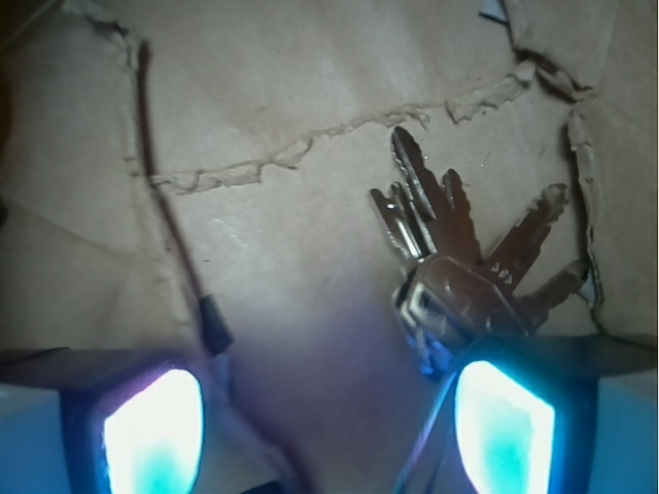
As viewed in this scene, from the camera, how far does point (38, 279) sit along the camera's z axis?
85 millimetres

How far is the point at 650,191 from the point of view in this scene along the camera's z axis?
0.273 feet

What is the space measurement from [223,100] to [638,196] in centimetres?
11.4

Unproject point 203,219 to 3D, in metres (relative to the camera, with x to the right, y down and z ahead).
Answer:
(-0.028, -0.008, 0.085)

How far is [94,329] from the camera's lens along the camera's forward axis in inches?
3.31

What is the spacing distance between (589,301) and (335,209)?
72 millimetres

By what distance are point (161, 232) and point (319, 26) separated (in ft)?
0.219

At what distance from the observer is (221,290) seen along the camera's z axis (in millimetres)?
85

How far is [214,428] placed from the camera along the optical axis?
83 mm

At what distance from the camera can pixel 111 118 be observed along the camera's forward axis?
3.31 inches

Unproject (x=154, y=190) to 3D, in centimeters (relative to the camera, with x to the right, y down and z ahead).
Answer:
(-4.0, -1.5, 8.5)

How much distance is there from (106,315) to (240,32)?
8.1 cm

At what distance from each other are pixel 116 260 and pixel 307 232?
0.049m

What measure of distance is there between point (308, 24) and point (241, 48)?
0.019 meters

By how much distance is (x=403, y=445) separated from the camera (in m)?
0.085

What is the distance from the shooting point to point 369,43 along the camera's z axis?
0.086 meters

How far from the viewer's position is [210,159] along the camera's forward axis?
0.281 feet

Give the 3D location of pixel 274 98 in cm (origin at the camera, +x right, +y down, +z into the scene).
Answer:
(-1.0, -3.9, 8.6)
